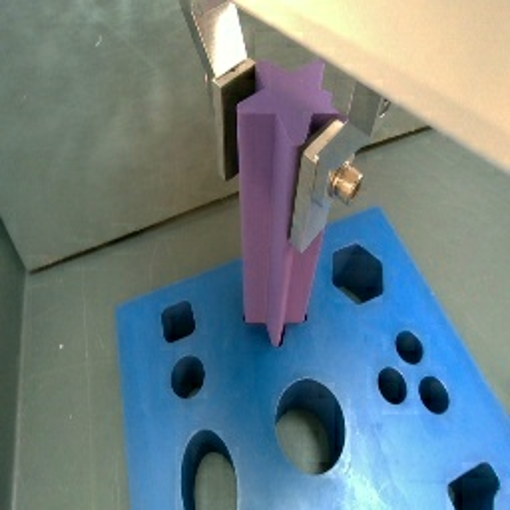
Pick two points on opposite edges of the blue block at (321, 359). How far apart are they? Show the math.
Physical span ≈ 24.0 cm
Opposite edges: (120, 359), (471, 359)
Span in the image = 471 - 120 = 351 px
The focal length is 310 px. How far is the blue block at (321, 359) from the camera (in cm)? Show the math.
Distance = focal length · physical span / span in the image = 310 · 24.0 / 351 = 21.2 cm
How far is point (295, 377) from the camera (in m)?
0.21
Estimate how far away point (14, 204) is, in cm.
29.2
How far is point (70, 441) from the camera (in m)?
0.24
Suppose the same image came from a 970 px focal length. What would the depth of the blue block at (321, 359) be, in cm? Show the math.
Distance = focal length · physical span / span in the image = 970 · 24.0 / 351 = 66.3 cm
